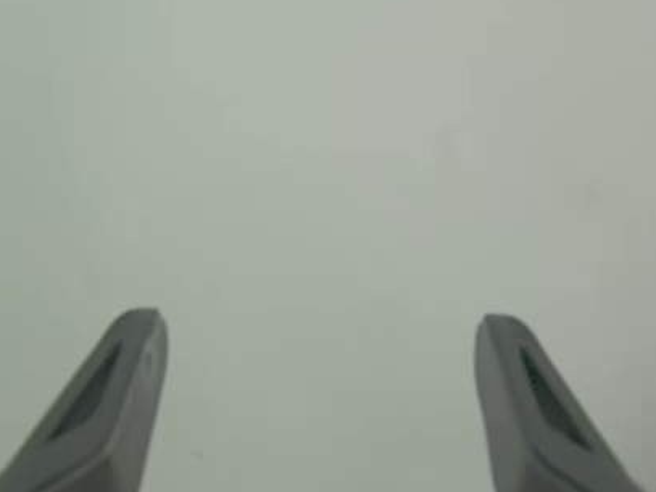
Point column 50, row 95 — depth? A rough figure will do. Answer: Approx. 653 mm
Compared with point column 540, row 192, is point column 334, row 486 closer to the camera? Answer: No
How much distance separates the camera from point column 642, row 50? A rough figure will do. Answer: Approx. 581 mm
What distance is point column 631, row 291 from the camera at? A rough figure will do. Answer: Approx. 642 mm
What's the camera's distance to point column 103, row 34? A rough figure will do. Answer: Approx. 631 mm
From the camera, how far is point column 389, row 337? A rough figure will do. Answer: Approx. 683 mm
